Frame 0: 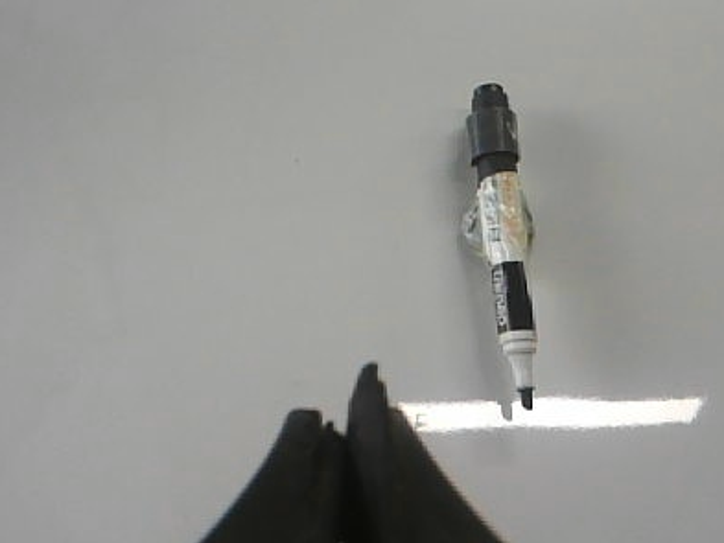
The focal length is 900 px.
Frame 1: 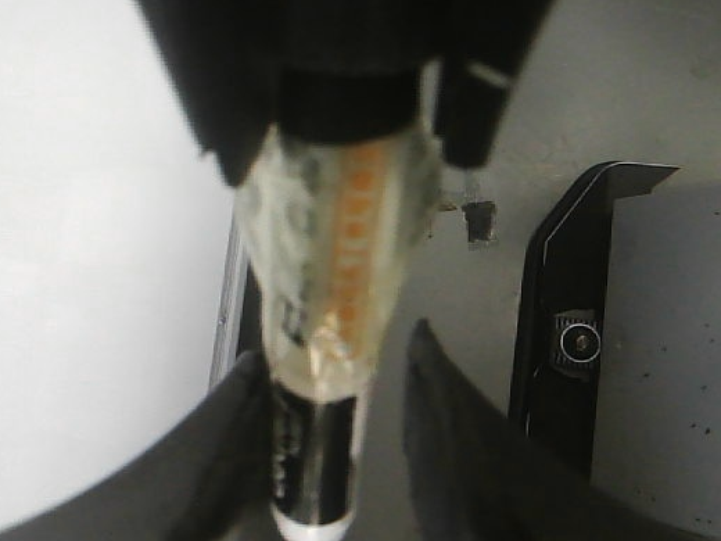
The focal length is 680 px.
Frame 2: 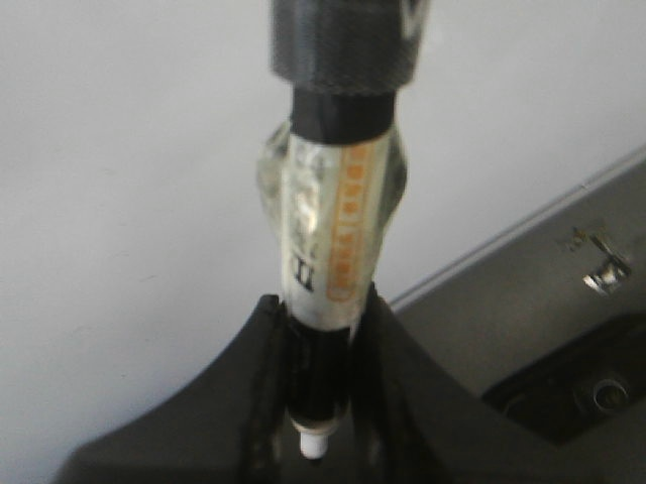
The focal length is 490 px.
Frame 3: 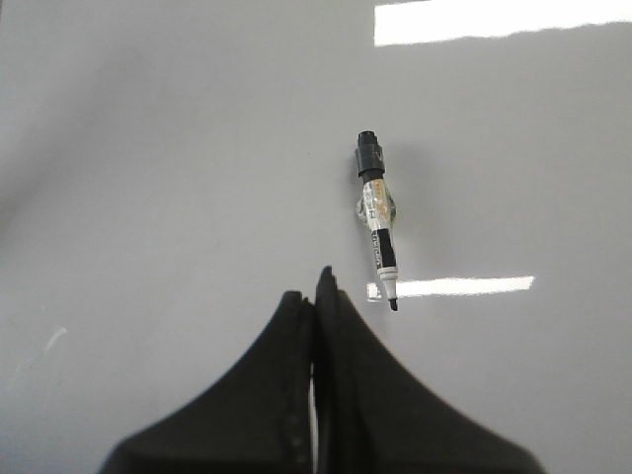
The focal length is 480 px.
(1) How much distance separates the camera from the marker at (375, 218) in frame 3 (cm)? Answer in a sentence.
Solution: Along the camera's viewing axis, the marker at (375, 218) in frame 3 is 35.5 cm out.
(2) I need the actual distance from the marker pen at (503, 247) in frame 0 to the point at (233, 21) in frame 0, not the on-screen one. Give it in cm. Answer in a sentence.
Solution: Measured point to point, the marker pen at (503, 247) in frame 0 and the point at (233, 21) in frame 0 are 16.5 cm apart.
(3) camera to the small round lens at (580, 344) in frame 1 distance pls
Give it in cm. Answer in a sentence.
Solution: Along the camera's viewing axis, the small round lens at (580, 344) in frame 1 is 85.0 cm out.
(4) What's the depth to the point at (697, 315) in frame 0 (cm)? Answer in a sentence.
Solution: In camera coordinates, the point at (697, 315) in frame 0 has a depth of 38.1 cm.
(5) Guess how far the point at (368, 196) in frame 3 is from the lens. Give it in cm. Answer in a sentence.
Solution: The camera sees the point at (368, 196) in frame 3 at a depth of 36.0 cm.
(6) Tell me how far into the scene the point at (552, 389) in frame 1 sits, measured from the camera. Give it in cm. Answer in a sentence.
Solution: The point at (552, 389) in frame 1 appears at a camera distance of 90.0 cm.
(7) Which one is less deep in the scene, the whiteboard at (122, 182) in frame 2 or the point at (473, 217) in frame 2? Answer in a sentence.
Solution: Looking at the whiteboard at (122, 182) in frame 2 and the point at (473, 217) in frame 2, what sits nearer the lens is the whiteboard at (122, 182) in frame 2.
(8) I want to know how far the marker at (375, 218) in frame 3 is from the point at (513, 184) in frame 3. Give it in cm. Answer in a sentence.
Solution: The marker at (375, 218) in frame 3 and the point at (513, 184) in frame 3 sit about 11.7 cm from each other.
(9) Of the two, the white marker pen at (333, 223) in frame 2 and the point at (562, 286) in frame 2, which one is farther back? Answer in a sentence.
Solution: Between the white marker pen at (333, 223) in frame 2 and the point at (562, 286) in frame 2, the more distant from the lens is the point at (562, 286) in frame 2.
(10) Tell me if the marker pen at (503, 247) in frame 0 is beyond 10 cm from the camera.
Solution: Yes
